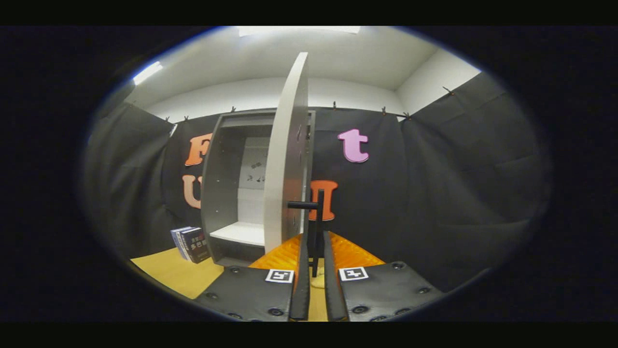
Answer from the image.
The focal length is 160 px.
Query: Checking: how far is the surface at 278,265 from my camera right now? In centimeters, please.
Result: 8.3 centimeters
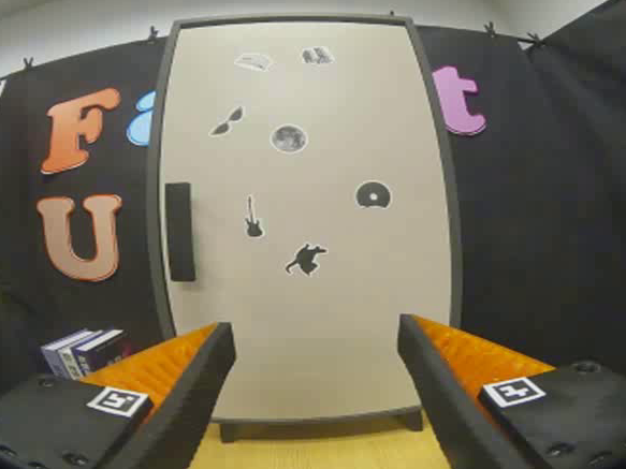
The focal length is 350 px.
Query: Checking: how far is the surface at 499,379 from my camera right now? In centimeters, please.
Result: 8.4 centimeters
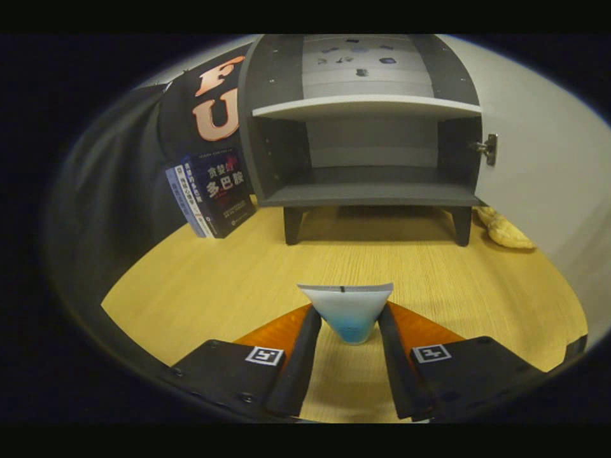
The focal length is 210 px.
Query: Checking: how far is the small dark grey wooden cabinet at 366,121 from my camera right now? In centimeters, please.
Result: 40.9 centimeters
